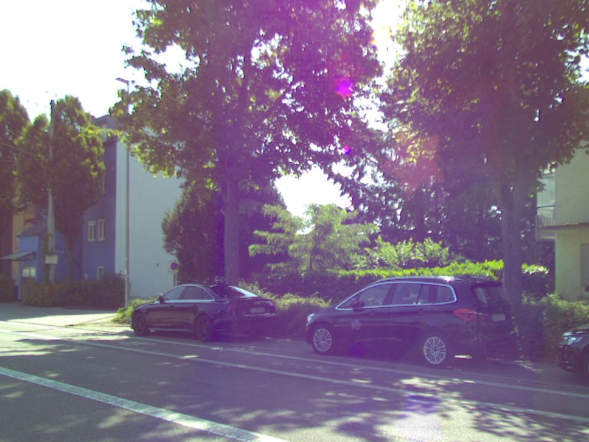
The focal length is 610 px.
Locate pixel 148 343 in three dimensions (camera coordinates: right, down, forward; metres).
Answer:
(-3.58, 2.98, 15.29)

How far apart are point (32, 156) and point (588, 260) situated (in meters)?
28.4

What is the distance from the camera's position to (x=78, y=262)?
1518 inches

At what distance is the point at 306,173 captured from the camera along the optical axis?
842 inches

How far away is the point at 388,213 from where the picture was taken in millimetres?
35637

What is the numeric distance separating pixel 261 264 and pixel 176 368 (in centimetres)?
1550

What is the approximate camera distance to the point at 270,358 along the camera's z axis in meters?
12.0

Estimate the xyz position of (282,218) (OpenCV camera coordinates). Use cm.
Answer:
(-41, -6, 2374)

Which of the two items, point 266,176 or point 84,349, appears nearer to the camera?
point 84,349

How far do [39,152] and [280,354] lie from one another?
25.9 m

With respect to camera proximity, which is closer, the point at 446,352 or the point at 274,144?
the point at 446,352

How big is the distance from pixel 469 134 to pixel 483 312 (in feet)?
12.0

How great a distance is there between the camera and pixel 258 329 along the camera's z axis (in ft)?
50.3

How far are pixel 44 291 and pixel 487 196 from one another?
986 inches

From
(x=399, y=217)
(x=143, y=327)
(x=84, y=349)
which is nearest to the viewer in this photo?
(x=84, y=349)

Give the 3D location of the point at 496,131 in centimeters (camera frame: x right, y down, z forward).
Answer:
(408, -175, 1203)

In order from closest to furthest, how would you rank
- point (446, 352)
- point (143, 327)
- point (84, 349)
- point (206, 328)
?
point (446, 352) < point (84, 349) < point (206, 328) < point (143, 327)

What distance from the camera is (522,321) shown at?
1205cm

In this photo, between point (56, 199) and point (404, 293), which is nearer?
point (404, 293)

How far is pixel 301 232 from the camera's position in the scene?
24.5m

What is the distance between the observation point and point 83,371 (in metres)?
9.74

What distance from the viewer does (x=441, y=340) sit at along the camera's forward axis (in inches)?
408

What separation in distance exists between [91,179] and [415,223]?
814 inches
